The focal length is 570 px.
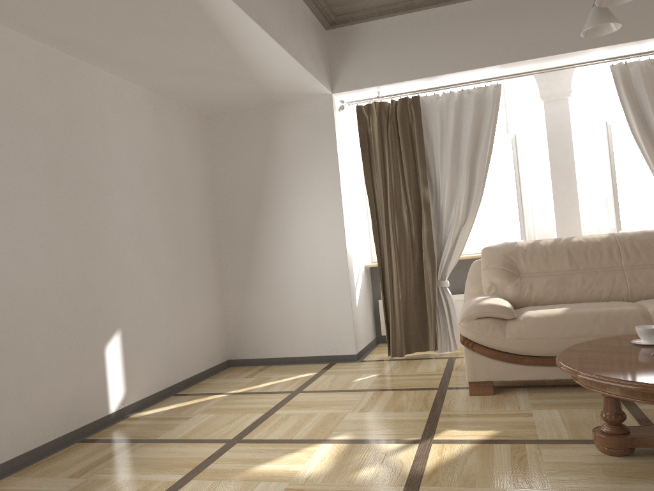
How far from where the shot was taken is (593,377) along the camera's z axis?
2.10 metres

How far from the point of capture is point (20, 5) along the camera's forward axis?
2.82 meters

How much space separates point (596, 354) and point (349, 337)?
2615mm

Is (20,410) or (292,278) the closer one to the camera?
(20,410)

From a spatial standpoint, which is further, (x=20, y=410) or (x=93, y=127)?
(x=93, y=127)

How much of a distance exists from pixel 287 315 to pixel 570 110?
10.4 ft

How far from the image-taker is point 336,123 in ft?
16.1

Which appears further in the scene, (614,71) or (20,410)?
(614,71)

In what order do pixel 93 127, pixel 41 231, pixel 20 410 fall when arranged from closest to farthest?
pixel 20 410 → pixel 41 231 → pixel 93 127

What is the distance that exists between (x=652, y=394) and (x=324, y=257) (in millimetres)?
3188

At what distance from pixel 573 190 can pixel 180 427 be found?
3.67 m

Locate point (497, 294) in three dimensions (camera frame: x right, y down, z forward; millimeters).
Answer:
(1170, 335, 3880)

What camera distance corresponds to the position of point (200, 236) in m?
4.88

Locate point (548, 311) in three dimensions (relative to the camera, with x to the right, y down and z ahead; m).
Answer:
(1.32, 0.39, 3.37)

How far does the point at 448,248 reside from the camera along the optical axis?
4.77 metres

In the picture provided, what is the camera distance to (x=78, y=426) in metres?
3.28

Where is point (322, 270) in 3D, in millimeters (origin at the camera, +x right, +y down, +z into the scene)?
(-42, 213, 4909)

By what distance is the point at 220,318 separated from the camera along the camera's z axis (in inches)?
200

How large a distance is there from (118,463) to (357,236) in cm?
306

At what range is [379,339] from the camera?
18.7ft

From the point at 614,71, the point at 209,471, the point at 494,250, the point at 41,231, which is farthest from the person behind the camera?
the point at 614,71

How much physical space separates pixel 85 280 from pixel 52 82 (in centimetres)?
119

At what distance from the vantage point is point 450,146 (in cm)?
476
